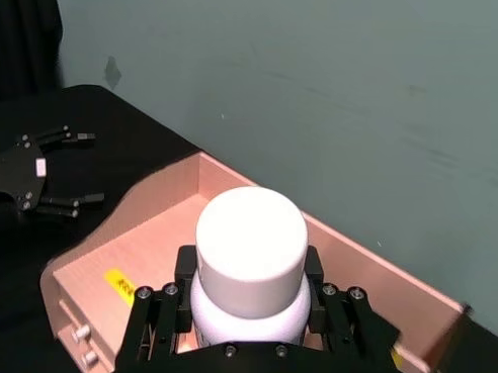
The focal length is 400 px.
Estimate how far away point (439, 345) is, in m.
0.27
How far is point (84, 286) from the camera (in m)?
0.33
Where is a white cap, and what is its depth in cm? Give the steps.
Pixel: (250, 229)
Edges: (251, 186), (251, 317)
Size in pixels = 317 − 186 = 131 px
Actual size ≈ 4.1 cm
Depth = focal length × actual size / size in pixels = 400 × 4.1 / 131 = 12.5 cm
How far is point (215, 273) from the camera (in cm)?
11.4
